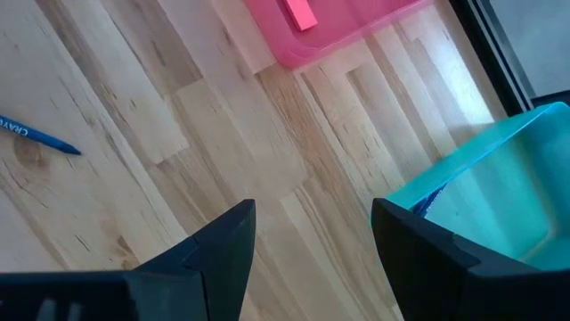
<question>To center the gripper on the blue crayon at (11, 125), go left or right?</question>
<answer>left</answer>
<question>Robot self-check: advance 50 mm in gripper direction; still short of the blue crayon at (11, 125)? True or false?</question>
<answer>true</answer>
